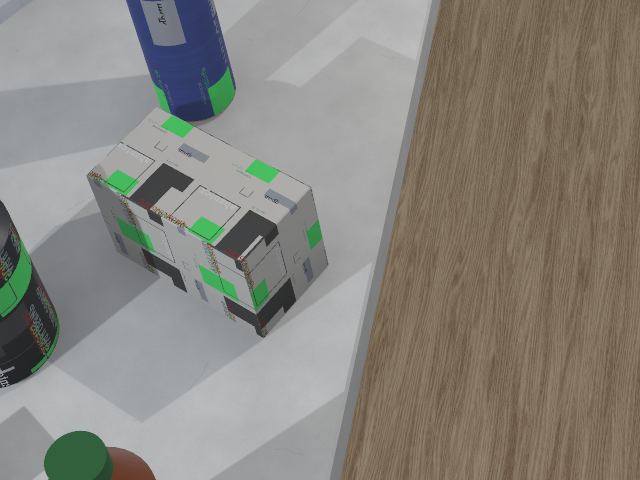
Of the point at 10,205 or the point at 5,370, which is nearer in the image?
the point at 5,370

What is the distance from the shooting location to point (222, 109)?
1007 mm

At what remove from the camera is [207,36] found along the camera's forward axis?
957 millimetres

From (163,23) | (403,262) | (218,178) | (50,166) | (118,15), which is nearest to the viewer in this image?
(218,178)

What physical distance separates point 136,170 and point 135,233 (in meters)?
0.042

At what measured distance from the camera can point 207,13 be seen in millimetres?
947

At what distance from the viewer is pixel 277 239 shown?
85.8 cm

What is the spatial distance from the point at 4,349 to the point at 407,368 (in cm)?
111.2

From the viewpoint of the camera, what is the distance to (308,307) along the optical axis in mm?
906

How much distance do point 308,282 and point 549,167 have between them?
49.05 inches

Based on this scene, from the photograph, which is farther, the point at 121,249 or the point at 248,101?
the point at 248,101

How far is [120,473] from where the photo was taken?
0.720 metres

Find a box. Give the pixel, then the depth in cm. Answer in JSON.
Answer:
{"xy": [210, 220], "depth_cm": 85.7}

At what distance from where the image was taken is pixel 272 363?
34.86 inches

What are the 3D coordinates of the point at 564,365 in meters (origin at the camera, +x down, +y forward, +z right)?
(0.159, 1.909, 0.309)

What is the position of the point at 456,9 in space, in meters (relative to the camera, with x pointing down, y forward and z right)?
(-0.354, 2.319, 0.210)

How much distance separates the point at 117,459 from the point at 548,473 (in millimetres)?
1169

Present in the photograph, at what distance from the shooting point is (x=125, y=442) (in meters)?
0.866
